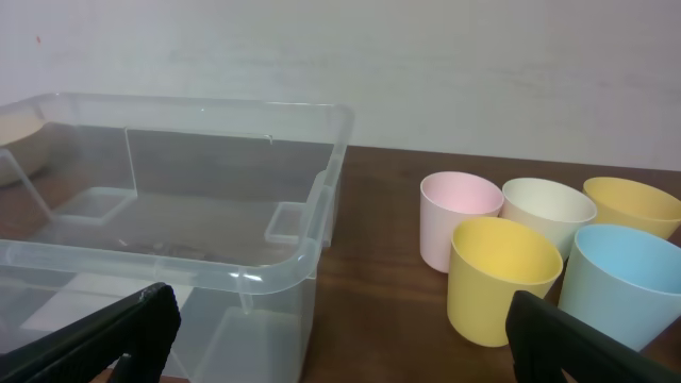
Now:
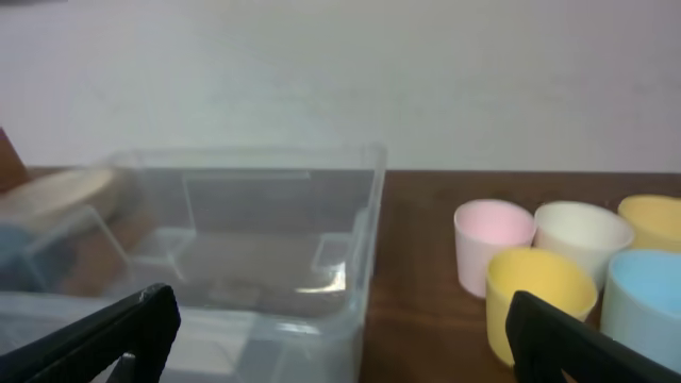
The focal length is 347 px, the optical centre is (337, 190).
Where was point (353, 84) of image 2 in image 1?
[324, 48]
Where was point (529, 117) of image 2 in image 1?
[499, 99]
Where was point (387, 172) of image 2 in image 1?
[353, 146]
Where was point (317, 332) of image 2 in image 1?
[256, 281]
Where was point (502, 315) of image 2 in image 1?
[464, 281]
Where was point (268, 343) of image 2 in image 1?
[198, 297]
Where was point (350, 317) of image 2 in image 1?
[298, 267]
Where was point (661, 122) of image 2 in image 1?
[621, 114]
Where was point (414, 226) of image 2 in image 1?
[377, 199]
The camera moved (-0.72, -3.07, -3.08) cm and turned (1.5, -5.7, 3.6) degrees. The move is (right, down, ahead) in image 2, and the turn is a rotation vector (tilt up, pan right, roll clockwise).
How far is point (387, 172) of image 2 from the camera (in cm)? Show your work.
In image 1: (353, 146)
Lens distortion: small
Corrected for the turn = (353, 146) rotated by (-1.5, 5.7, -3.6) degrees = (385, 153)
Disparity in y = 153 - 172 = -19 px
Pixels from centre = 153 - 190 = -37 px
Depth = (focal length * move down - pixels from centre * move ahead) / disparity = (347 * (-3.07) - (-37) * (-3.08)) / (-19) = (-1065.29 - 113.96) / (-19) = -1179.25 / (-19) = 62.1 cm
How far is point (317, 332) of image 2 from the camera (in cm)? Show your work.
In image 1: (256, 281)
Lens distortion: small
Corrected for the turn = (256, 281) rotated by (-1.5, 5.7, -3.6) degrees = (297, 293)
Disparity in y = 293 - 332 = -39 px
Pixels from centre = 293 - 190 = 103 px
Depth = (focal length * move down - pixels from centre * move ahead) / disparity = (347 * (-3.07) - 103 * (-3.08)) / (-39) = (-1065.29 - (-317.24)) / (-39) = -748.05 / (-39) = 19.2 cm
